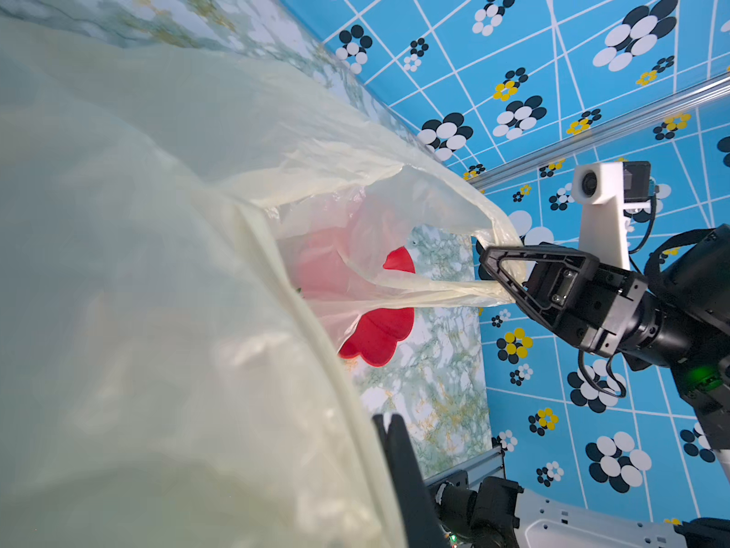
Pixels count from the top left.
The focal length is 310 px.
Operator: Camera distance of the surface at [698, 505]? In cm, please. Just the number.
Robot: 56.0
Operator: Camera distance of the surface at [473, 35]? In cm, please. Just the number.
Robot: 56.6
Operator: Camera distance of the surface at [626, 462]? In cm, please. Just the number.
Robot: 64.1
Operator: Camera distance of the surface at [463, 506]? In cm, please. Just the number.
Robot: 52.3
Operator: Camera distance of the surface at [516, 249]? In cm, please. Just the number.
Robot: 25.3
